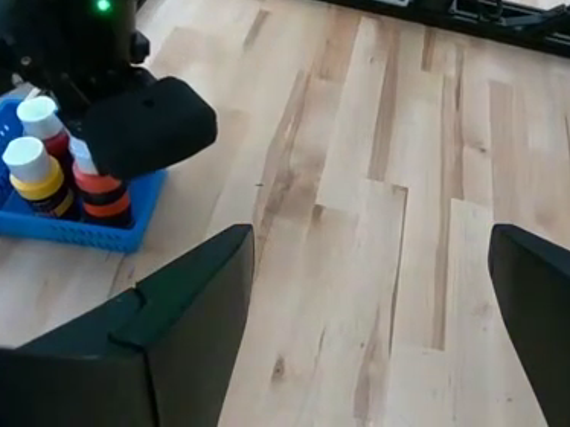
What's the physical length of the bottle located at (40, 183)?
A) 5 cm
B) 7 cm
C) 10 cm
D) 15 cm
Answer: B
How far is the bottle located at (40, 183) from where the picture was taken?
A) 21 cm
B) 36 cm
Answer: B
